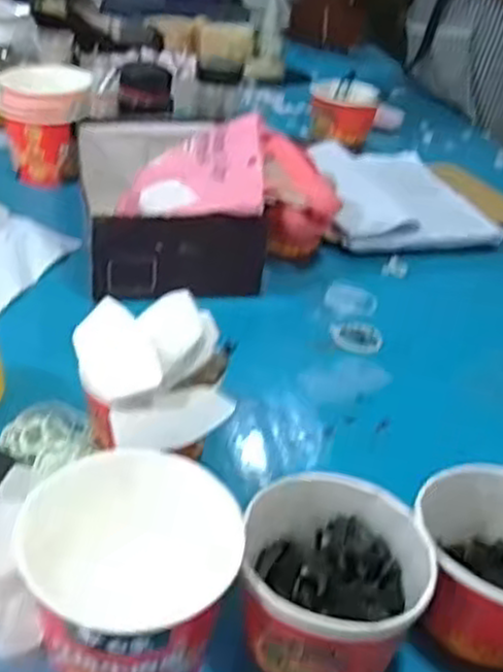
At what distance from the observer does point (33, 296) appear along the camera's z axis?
83.6 cm

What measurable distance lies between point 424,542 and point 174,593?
6.38 inches

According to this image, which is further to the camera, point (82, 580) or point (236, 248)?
point (236, 248)

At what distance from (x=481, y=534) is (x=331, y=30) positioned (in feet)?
4.93

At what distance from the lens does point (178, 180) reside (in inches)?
35.11

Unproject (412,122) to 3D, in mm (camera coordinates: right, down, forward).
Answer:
(292, -390, 1431)

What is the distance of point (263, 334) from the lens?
2.718 ft

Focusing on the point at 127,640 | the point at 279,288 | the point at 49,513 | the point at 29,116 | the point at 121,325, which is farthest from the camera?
the point at 29,116

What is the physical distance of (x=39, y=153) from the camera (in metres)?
1.06

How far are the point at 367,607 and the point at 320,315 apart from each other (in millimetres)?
427

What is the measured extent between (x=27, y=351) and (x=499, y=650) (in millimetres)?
479

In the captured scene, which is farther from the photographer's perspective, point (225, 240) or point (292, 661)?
point (225, 240)

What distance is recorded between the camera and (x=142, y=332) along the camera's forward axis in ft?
1.99

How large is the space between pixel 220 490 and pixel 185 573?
0.07m

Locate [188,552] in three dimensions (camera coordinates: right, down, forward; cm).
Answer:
(-3.8, 12.9, 46.9)

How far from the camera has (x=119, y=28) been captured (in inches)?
59.77

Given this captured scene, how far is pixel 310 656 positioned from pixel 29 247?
603 mm

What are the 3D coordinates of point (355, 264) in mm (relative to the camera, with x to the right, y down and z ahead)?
(128, -90, 983)

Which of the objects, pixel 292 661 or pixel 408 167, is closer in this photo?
pixel 292 661

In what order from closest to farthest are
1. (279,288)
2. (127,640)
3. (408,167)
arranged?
1. (127,640)
2. (279,288)
3. (408,167)

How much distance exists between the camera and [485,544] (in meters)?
0.59

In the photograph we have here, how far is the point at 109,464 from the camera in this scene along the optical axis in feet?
1.70

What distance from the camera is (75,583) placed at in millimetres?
446
